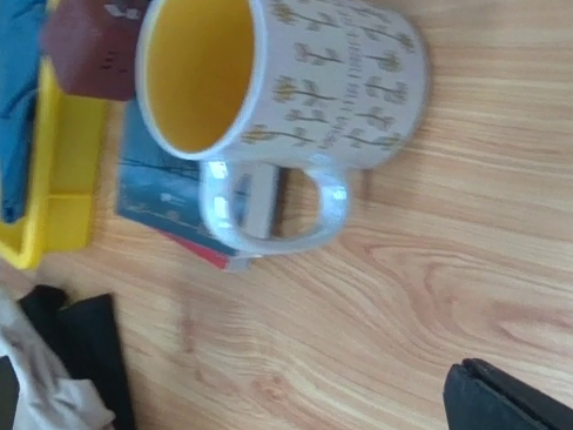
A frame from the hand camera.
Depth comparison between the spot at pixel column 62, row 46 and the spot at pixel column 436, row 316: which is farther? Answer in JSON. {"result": "spot at pixel column 62, row 46"}
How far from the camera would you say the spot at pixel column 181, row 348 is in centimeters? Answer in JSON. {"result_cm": 54.0}
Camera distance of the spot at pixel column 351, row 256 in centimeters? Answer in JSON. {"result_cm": 43.0}
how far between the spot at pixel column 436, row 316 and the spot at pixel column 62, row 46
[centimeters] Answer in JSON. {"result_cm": 28.3}
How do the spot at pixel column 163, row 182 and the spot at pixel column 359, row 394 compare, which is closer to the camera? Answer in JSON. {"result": "spot at pixel column 359, row 394"}
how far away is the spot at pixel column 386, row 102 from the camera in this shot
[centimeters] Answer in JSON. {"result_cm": 36.9}
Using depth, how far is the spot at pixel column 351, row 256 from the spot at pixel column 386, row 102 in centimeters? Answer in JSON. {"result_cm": 9.8}
